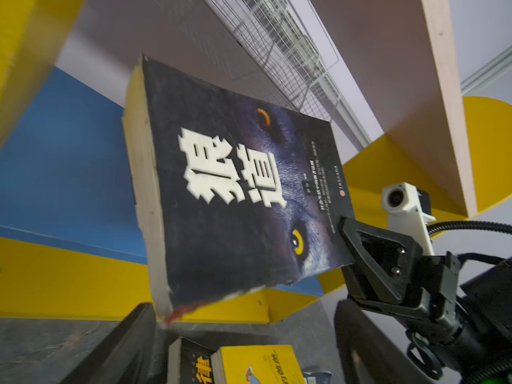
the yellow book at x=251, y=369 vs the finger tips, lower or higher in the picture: lower
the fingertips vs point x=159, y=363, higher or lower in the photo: higher
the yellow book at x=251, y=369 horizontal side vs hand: right
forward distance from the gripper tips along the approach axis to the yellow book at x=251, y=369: 14 cm
